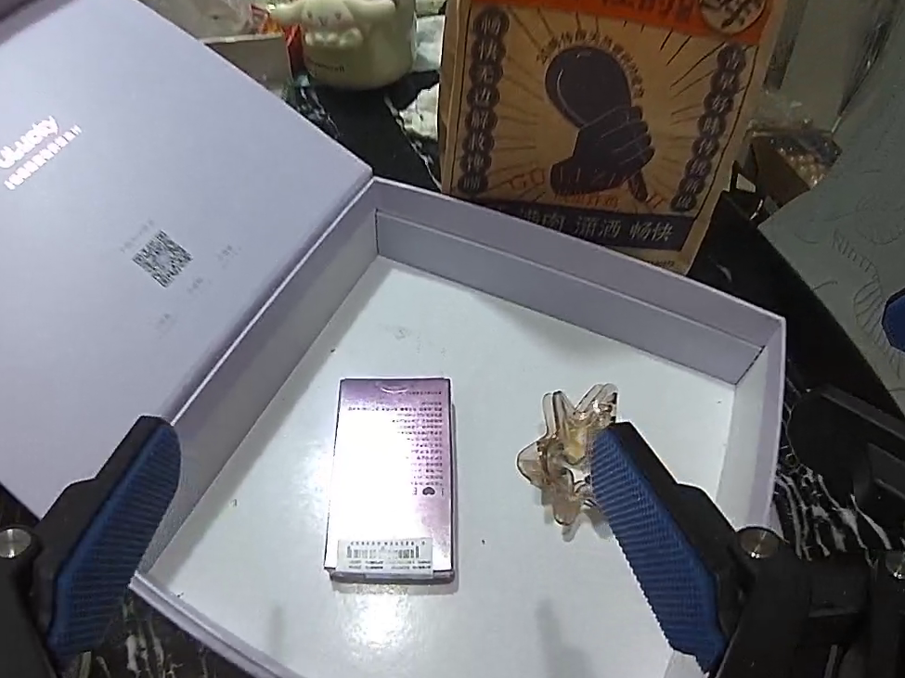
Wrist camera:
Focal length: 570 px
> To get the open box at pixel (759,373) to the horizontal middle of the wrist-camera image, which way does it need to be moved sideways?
Left
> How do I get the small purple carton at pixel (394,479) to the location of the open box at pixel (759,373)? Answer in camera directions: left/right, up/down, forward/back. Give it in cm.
Right by 17.4 cm / up by 3.6 cm / forward by 0.3 cm
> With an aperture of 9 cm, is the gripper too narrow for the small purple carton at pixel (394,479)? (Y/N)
N
